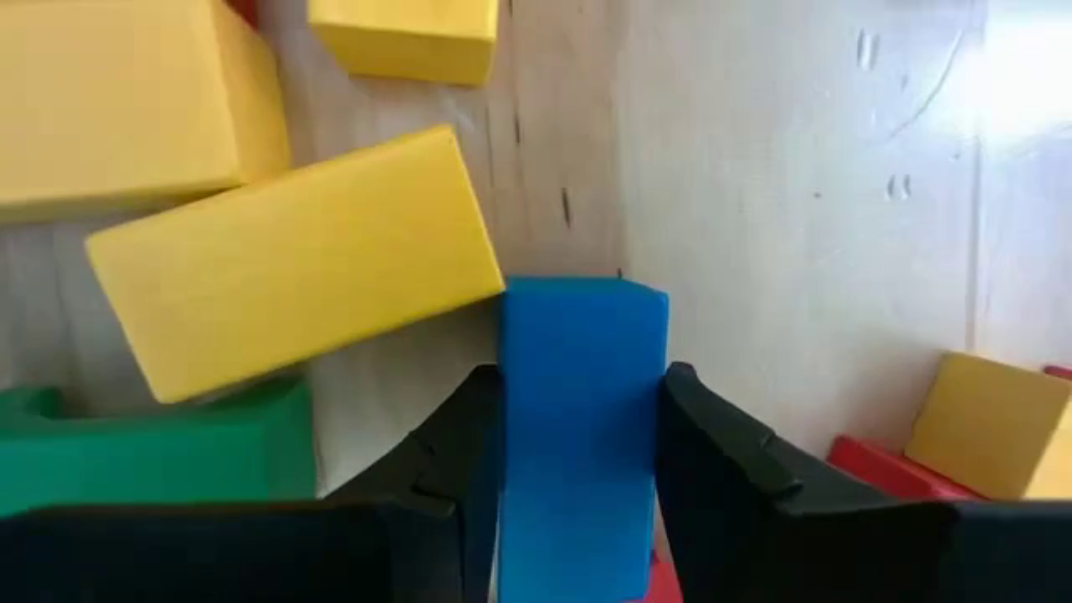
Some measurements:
Width across the yellow block @ 304,262, please. (in centimetres) No need to be exact. The span of the yellow block @ 304,262 from edge to edge is 3 cm.
how far away is the yellow block @ 304,262 from the camera in this shot
(in centimetres) No need to be exact. The camera sees the yellow block @ 304,262 at a depth of 9 cm.
I'd like the real length of the yellow block @ 304,262, please. (in centimetres) No need to be exact. Measured along its longest side, the yellow block @ 304,262 is about 6 cm.
